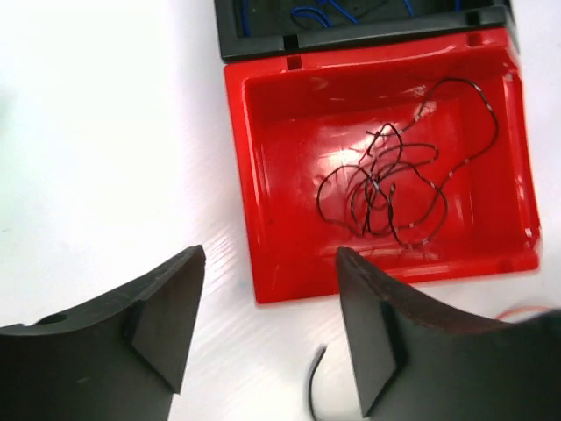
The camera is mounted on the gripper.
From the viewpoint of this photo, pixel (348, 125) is 24 cm away.
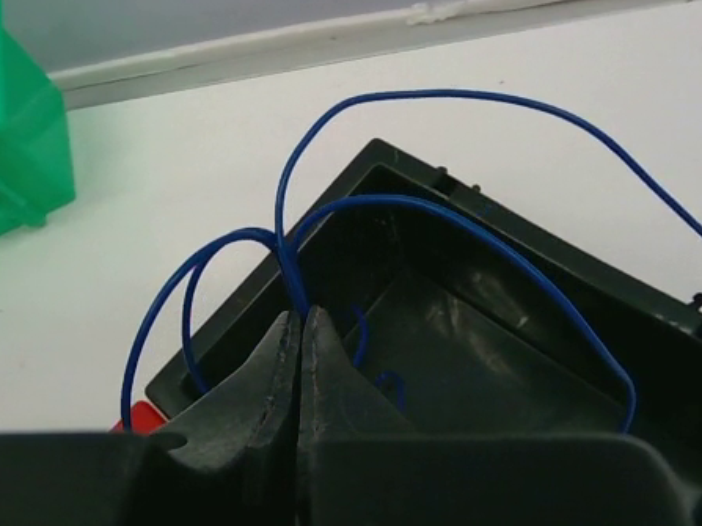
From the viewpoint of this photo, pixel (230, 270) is 32 cm away.
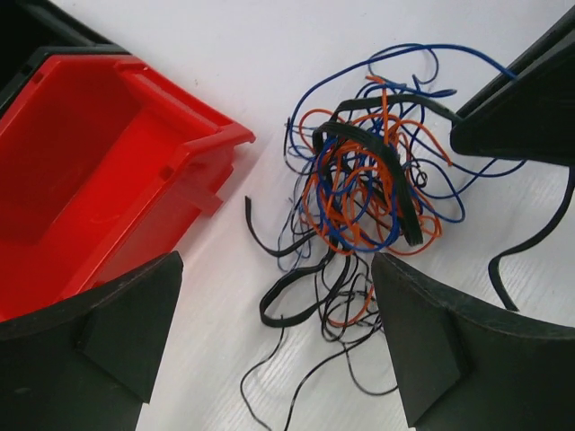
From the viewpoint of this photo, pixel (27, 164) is 24 cm away.
